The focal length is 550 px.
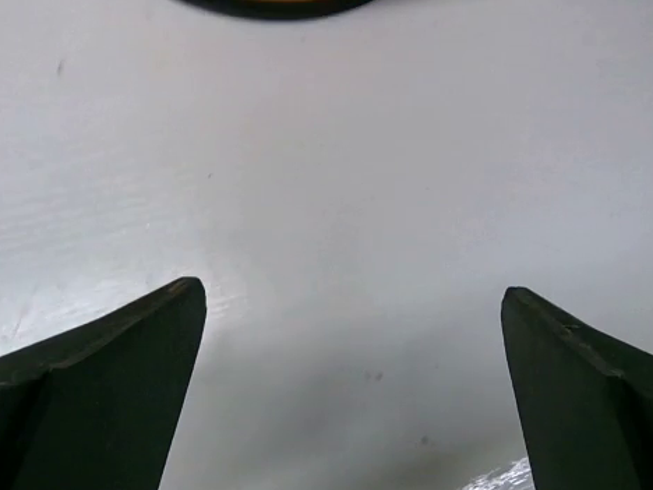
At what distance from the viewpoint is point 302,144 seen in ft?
0.915

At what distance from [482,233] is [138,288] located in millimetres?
172

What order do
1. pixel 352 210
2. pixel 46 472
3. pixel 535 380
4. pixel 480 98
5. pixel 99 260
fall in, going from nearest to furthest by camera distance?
1. pixel 46 472
2. pixel 535 380
3. pixel 99 260
4. pixel 352 210
5. pixel 480 98

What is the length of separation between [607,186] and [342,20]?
0.178 meters

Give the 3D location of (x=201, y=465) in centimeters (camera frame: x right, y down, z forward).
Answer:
(-5.4, 9.6, 24.5)

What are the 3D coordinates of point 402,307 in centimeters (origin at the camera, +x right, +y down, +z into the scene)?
(3.8, 3.1, 27.2)

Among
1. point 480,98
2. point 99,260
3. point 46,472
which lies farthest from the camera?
point 480,98

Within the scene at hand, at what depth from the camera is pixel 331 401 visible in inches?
10.19

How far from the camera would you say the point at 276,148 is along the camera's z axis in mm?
276

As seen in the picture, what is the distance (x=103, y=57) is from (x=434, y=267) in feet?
0.629

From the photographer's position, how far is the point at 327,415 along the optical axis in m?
0.257

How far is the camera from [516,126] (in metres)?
0.301

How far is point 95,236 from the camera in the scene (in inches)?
10.05

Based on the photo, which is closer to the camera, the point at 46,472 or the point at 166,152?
the point at 46,472

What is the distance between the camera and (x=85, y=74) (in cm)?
26.8

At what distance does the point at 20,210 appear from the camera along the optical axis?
25.2cm

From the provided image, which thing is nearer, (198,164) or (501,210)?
(198,164)

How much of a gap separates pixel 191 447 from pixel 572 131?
0.261 meters

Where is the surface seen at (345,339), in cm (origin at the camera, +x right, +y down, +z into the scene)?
(0.9, 4.5, 26.5)

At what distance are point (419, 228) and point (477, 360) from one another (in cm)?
7.4

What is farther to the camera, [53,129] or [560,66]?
[560,66]

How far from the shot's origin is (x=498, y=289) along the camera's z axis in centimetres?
28.2

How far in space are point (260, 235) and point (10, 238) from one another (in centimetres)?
10.8
